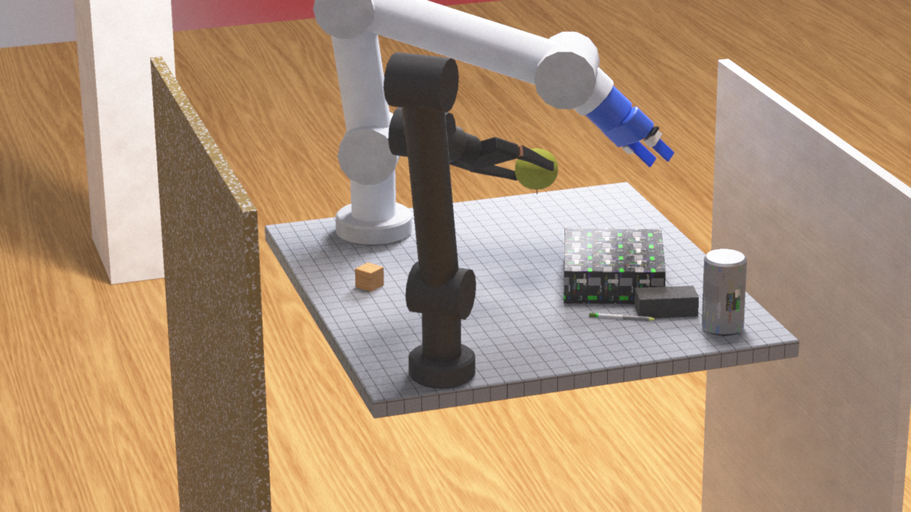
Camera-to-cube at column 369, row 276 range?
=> about 359 centimeters
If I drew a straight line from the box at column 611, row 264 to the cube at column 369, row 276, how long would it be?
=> about 39 centimeters
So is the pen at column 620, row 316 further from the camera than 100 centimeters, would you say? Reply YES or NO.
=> YES
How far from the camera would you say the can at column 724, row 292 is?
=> about 340 centimeters
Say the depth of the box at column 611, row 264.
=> about 355 centimeters
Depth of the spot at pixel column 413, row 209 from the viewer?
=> about 317 centimeters
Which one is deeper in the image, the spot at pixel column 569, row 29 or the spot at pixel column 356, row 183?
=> the spot at pixel column 569, row 29
